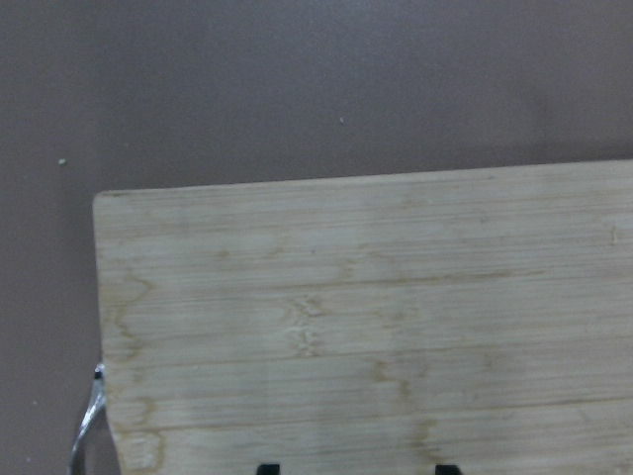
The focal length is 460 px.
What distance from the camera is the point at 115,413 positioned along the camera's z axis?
0.561 feet

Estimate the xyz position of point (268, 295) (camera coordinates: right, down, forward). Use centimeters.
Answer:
(-1.9, 2.2, 17.2)

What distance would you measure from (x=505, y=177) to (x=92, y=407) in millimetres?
185

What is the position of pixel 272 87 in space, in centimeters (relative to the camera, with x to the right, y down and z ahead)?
(-1.8, -6.0, 18.4)

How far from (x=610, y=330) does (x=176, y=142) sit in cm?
18.5

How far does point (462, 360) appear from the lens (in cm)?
17.5

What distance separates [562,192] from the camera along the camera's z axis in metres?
0.175

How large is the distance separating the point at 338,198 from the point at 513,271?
72mm

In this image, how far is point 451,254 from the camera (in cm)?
17.4

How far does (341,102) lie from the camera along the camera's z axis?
0.184 meters

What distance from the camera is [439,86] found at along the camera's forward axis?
0.185 m

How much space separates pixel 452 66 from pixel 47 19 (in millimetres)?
164

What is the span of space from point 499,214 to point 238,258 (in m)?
0.101

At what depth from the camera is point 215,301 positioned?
17.2cm

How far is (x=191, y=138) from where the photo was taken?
0.600 ft

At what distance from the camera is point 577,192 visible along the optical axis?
0.175 metres

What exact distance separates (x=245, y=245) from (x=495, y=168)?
0.100 meters

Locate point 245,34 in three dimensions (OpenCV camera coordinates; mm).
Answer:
(-29, -81, 184)
